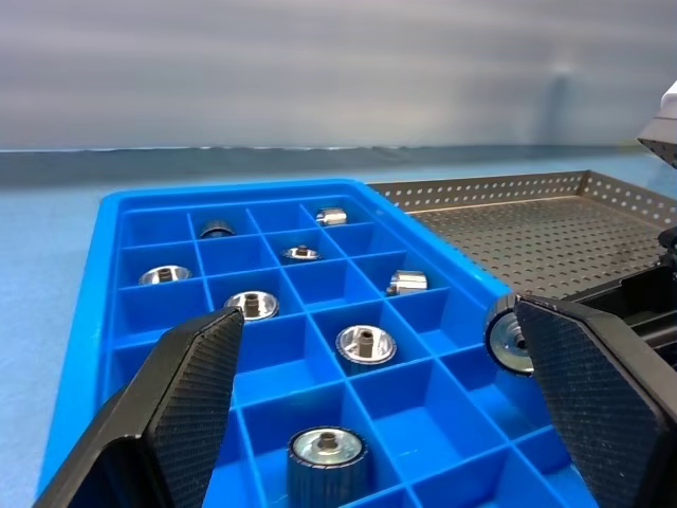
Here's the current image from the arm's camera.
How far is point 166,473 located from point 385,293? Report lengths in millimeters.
244 mm
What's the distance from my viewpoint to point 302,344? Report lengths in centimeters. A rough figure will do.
25 cm
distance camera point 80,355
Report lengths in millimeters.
171 mm
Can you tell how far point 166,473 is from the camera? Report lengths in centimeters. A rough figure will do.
6 cm
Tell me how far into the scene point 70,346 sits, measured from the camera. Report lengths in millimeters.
175 mm
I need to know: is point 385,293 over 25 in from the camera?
nope
